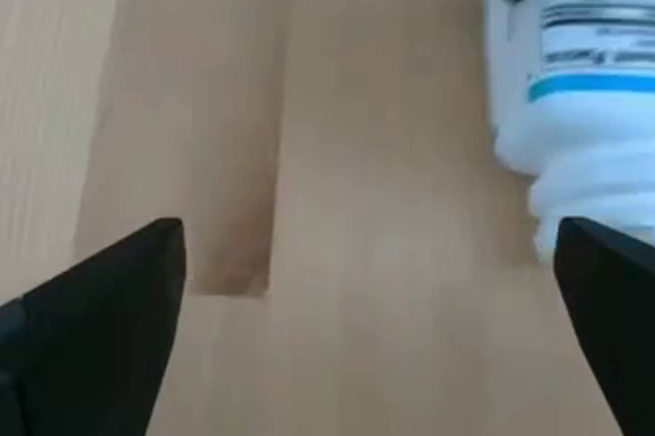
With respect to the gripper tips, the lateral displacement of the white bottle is 52 millimeters to the right.
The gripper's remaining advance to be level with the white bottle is 24 millimeters.
